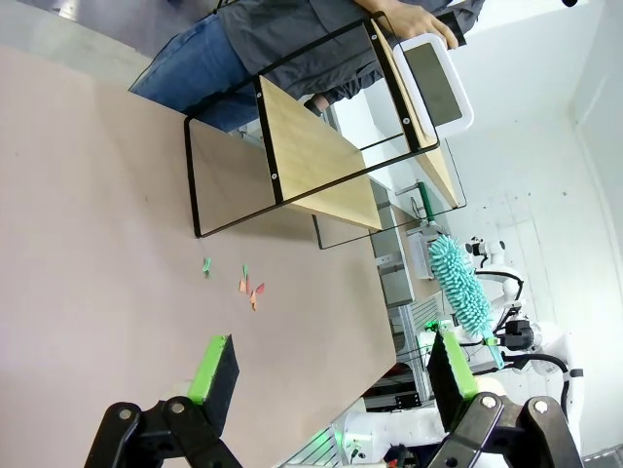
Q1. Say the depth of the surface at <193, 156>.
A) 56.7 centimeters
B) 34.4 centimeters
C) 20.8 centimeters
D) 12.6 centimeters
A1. A

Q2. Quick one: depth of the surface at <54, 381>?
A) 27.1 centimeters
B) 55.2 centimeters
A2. A

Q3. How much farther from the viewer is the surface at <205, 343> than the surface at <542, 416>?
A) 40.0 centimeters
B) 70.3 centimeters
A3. A

